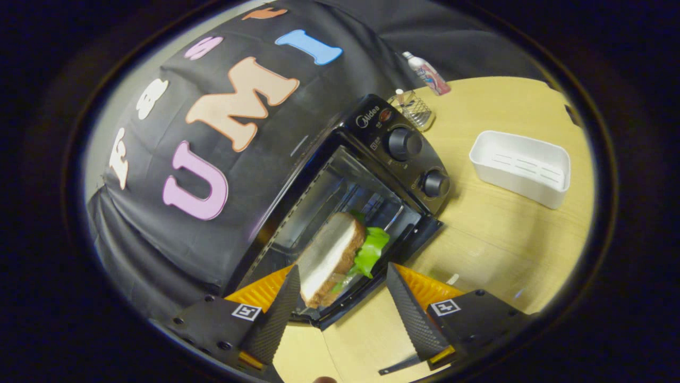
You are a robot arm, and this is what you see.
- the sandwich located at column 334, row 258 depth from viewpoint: 6.3 in
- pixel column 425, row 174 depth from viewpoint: 6.9 in
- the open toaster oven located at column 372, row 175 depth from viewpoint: 6.3 in
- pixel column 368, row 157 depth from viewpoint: 5.7 in
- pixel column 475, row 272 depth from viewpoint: 5.6 in
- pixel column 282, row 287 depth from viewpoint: 3.8 in
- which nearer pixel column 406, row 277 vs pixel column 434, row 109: pixel column 406, row 277
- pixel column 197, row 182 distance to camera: 18.7 in
